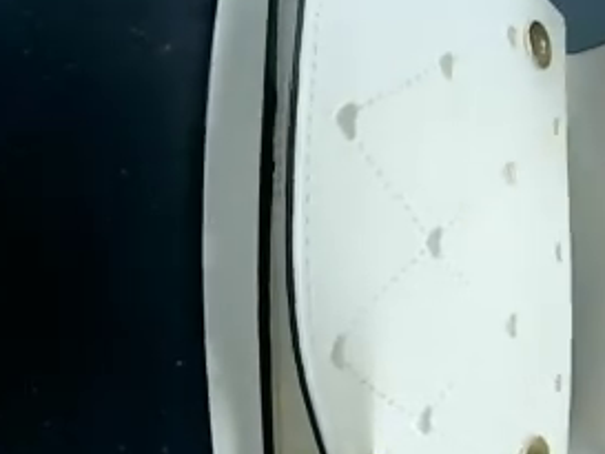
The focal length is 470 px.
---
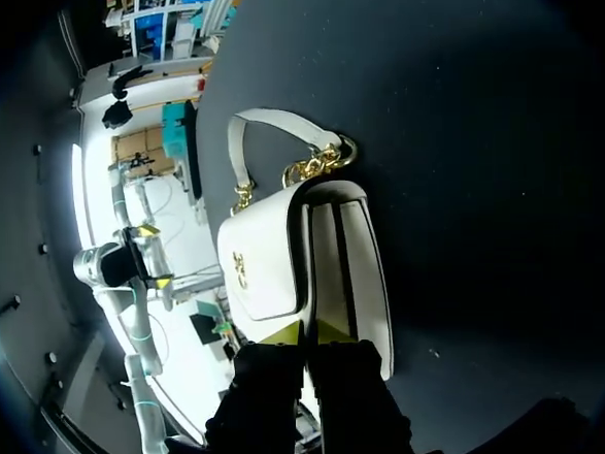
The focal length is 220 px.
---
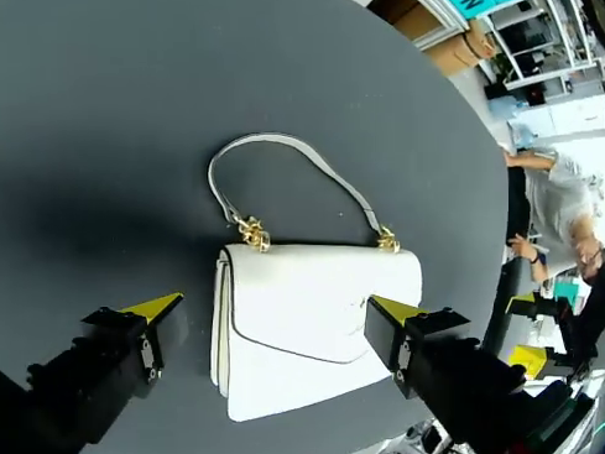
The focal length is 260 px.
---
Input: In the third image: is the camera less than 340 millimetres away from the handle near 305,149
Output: yes
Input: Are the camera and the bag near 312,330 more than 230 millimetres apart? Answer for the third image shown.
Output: no
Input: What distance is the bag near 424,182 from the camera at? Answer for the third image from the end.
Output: Seen from the camera, the bag near 424,182 lies at a depth of 112 millimetres.
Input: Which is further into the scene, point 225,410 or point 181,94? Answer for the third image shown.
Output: For point 225,410 versus point 181,94, the deeper object is point 225,410.
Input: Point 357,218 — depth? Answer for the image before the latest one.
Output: The scene depth at point 357,218 is 109 millimetres.
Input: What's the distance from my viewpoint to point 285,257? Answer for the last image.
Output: Point 285,257 is at a depth of 185 millimetres.
